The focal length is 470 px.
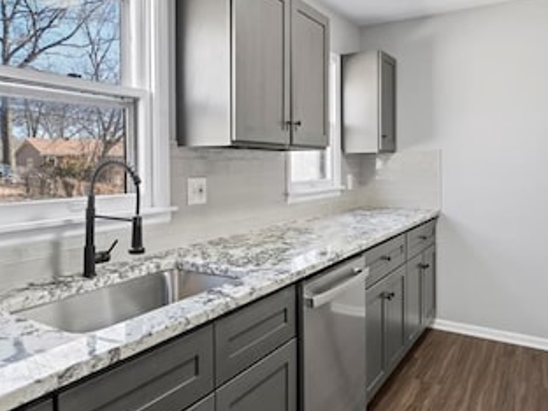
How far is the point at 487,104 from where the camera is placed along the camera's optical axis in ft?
11.8

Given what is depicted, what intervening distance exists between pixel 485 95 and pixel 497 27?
51 centimetres

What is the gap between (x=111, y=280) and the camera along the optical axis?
64.9 inches

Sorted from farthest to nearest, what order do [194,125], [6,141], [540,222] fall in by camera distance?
[540,222], [194,125], [6,141]

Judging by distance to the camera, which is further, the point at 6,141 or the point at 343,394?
the point at 343,394

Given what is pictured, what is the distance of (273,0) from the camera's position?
7.39ft

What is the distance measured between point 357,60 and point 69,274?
2772 millimetres

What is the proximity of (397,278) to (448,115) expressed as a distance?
1542 millimetres

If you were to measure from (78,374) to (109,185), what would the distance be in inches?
45.0

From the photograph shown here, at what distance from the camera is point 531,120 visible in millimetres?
3453

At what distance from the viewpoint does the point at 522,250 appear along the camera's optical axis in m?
3.53

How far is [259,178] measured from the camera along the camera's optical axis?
2.79 metres

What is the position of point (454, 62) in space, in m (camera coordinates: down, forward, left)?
(-1.13, 3.70, -1.40)

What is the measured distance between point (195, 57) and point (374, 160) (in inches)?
92.1

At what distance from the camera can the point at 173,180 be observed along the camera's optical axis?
217 cm

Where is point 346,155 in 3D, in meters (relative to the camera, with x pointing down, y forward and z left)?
(-0.42, 3.93, -0.60)

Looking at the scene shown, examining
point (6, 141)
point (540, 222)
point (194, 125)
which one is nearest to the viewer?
point (6, 141)

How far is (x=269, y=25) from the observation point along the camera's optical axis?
2.23 m

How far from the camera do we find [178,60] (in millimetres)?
2157

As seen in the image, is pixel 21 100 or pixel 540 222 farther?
pixel 540 222

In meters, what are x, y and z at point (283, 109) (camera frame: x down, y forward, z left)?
(-0.49, 2.38, -0.05)

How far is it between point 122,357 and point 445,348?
118 inches
